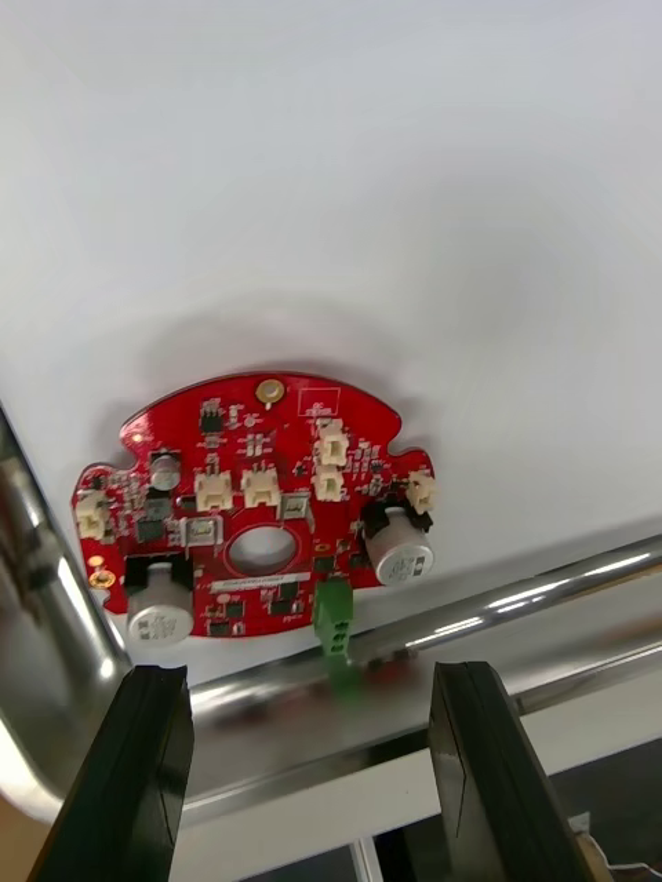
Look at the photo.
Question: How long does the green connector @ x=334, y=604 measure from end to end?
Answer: 2.4 centimetres

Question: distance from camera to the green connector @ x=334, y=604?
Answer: 15.4 centimetres

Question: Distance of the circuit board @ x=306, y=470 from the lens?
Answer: 13.4 centimetres

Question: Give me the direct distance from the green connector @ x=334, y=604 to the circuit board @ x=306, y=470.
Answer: 4.5 centimetres

